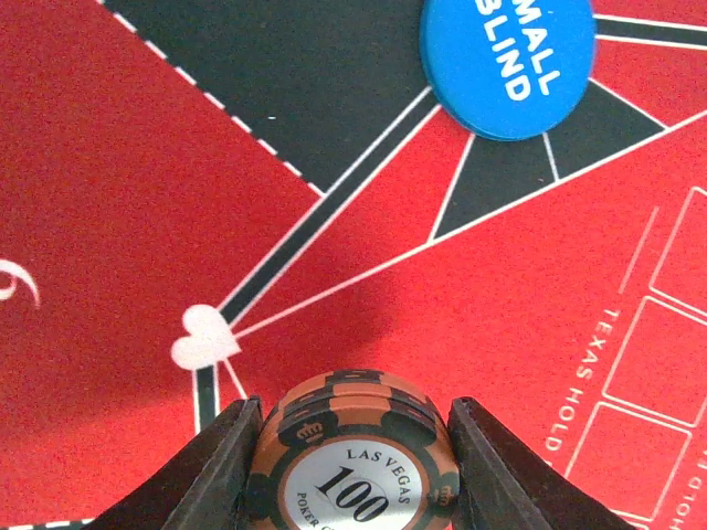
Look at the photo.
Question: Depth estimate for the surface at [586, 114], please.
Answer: Roughly 12.1 cm.

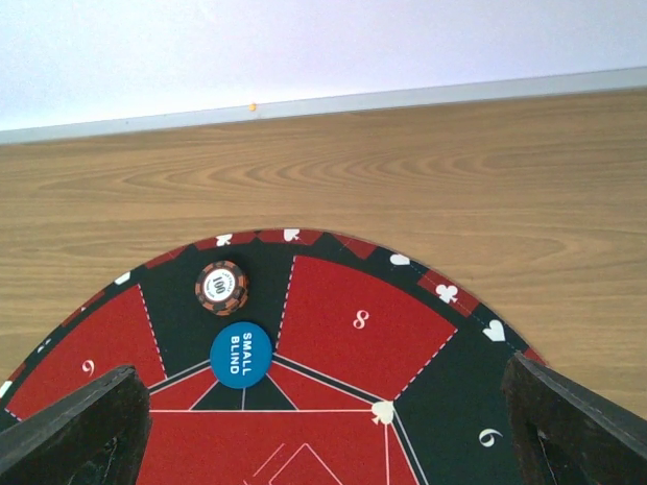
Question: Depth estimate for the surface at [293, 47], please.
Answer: Roughly 34.8 cm.

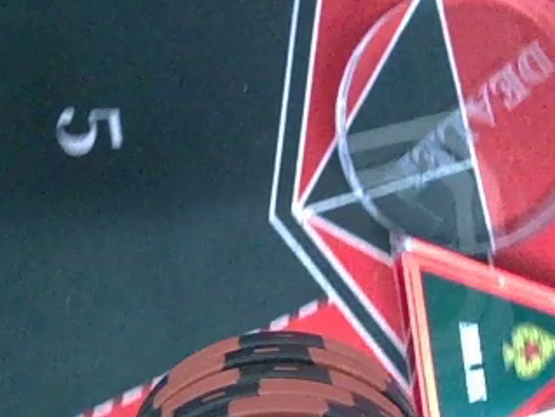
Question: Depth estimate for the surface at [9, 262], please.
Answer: Roughly 15.1 cm.

